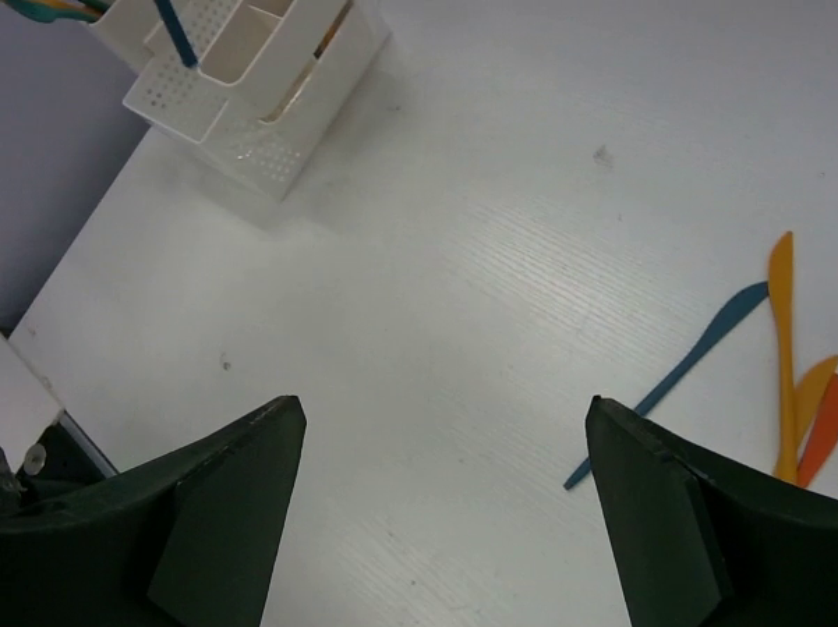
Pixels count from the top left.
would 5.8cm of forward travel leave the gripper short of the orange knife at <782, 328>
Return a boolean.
True

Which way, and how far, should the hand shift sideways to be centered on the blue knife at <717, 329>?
17.4cm right

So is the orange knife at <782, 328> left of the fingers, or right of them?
Right

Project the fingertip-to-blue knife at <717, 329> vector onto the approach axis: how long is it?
14.8cm

